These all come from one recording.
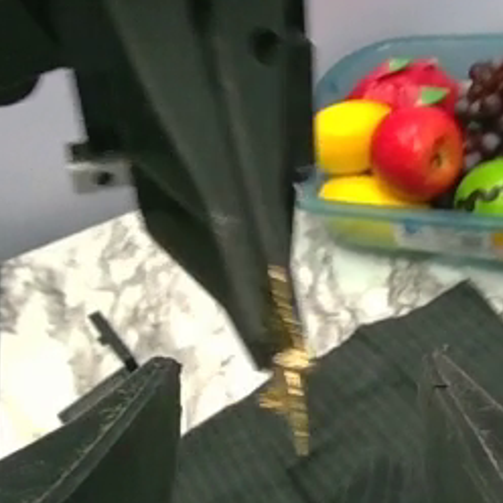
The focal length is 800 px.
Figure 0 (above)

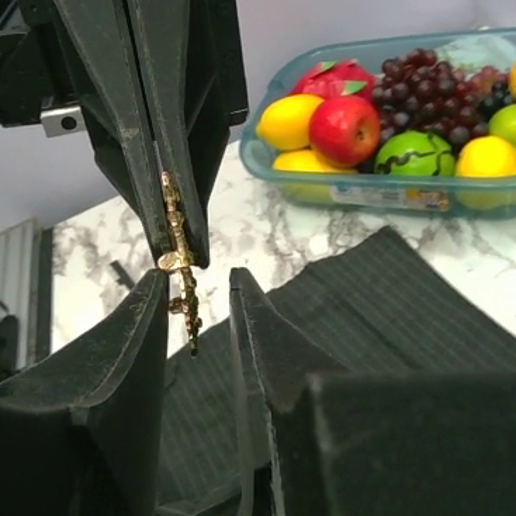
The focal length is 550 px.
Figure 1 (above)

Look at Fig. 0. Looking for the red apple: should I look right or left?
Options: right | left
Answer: right
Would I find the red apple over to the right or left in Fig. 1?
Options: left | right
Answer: right
